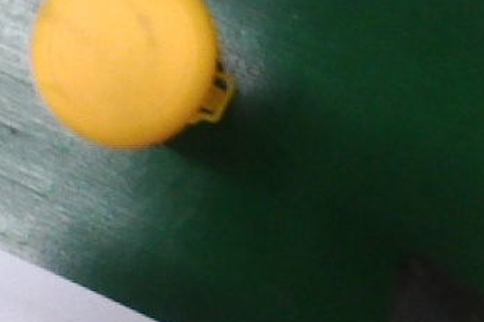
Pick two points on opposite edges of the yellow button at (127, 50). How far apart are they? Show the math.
True size ≈ 2.9 cm
Endpoints: (36, 79), (213, 23)
Apparent size = √((213 − 36)² + (79 − 23)²) = 186 px
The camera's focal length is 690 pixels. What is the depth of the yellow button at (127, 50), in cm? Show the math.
Depth = focal length × true size / apparent size = 690 × 2.9 / 186 = 10.8 cm
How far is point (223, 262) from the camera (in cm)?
21.1
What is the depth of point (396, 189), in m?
0.210
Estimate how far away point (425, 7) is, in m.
0.209
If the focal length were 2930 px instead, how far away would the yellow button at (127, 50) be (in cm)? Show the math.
Depth = focal length × true size / apparent size = 2930 × 2.9 / 186 = 45.7 cm
